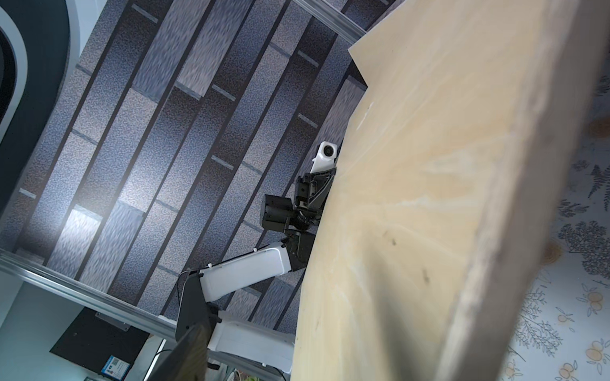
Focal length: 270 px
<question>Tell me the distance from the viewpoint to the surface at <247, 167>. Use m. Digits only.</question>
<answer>0.799</answer>
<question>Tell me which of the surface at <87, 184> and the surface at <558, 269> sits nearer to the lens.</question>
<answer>surface at <558, 269></answer>
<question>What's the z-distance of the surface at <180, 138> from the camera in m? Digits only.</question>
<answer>0.737</answer>
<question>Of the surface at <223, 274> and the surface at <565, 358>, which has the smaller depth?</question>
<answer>surface at <565, 358></answer>
